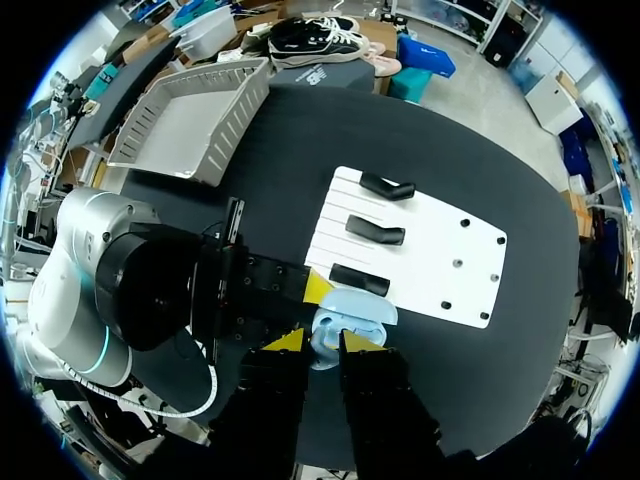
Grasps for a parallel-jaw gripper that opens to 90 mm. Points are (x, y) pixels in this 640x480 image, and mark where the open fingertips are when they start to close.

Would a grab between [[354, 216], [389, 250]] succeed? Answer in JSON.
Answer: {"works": false, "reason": "too_narrow"}

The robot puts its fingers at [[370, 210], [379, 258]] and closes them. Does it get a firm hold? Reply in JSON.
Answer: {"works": true}

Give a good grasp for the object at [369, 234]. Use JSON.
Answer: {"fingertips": [[367, 249], [376, 217]]}

